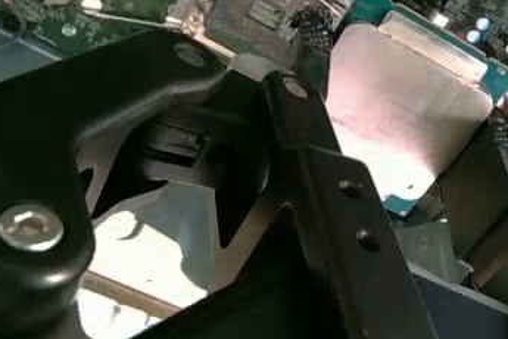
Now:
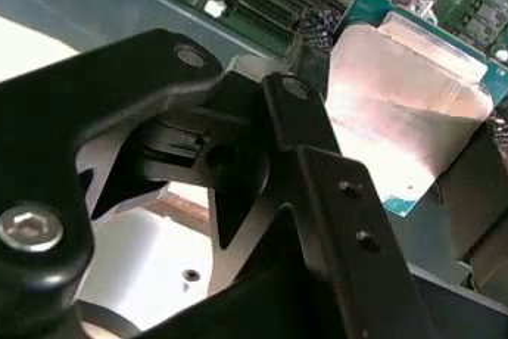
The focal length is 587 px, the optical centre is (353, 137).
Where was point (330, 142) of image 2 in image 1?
on the gripper
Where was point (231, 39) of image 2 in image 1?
hidden
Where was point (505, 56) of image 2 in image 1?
hidden
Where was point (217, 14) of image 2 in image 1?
hidden
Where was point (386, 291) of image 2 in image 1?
on the gripper
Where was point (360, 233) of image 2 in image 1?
on the gripper
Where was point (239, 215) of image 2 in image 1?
on the gripper
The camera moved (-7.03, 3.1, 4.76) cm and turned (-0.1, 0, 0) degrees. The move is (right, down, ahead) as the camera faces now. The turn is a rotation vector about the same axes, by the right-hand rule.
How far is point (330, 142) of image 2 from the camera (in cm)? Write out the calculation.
In image 1: it moves with the camera, so can't triangulate
Depth ≈ 10.1 cm
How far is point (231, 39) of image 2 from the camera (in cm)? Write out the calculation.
In image 1: hidden, so can't triangulate
Depth ≈ 32.9 cm
